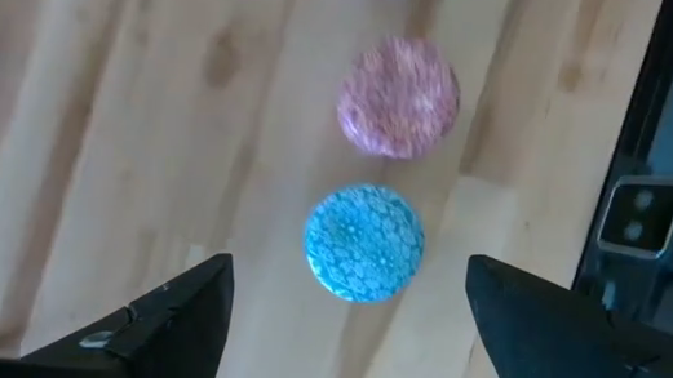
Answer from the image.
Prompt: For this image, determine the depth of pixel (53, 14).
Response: 23.7 centimetres

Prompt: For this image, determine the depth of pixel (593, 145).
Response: 27.4 centimetres

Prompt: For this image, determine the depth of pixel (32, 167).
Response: 23.5 centimetres

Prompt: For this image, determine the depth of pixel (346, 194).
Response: 21.7 centimetres

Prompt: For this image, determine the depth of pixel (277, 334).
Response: 25.2 centimetres

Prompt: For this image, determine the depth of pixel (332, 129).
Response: 25.5 centimetres

